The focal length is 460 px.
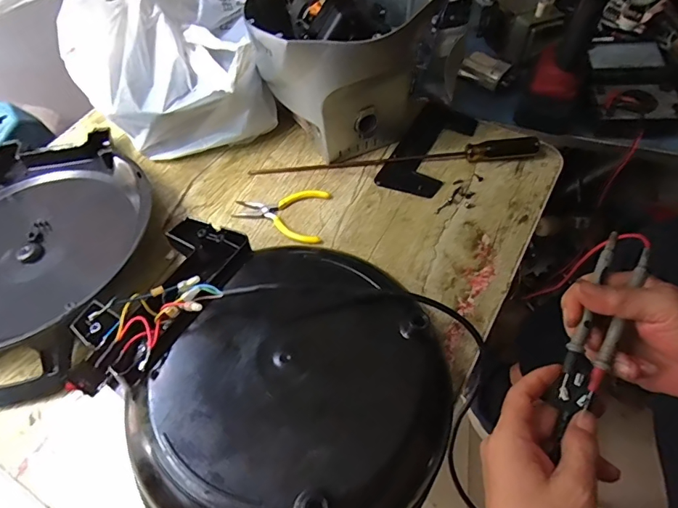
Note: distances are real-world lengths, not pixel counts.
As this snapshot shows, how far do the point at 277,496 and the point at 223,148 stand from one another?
0.484 meters

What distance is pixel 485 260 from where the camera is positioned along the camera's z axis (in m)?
0.554

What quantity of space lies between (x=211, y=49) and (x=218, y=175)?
0.161m

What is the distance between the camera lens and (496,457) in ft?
1.101

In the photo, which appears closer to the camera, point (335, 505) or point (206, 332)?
point (335, 505)

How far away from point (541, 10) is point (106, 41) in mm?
626

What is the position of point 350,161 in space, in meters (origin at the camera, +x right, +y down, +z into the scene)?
(0.017, -0.131, 0.647)

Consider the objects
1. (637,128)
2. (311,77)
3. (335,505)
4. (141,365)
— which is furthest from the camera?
(637,128)

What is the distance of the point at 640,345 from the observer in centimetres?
37.5

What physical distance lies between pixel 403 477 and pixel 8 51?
3.603ft

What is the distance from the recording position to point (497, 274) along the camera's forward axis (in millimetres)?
544

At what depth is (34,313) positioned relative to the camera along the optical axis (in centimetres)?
53.7

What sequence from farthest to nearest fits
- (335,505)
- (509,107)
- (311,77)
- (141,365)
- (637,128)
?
(509,107) → (637,128) → (311,77) → (141,365) → (335,505)

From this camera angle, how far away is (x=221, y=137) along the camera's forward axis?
25.08 inches

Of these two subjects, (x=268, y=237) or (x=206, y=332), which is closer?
(x=206, y=332)

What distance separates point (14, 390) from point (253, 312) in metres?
0.281

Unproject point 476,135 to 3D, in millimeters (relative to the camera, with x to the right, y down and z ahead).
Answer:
(199, -171, 663)

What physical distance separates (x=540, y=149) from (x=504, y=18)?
10.07 inches

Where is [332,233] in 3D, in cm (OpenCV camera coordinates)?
(-0.8, -2.6, 58.1)

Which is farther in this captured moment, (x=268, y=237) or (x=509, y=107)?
(x=509, y=107)

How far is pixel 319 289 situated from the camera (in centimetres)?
46.5

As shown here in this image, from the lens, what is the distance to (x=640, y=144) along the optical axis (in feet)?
2.159

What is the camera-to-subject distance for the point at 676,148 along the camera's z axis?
0.653m
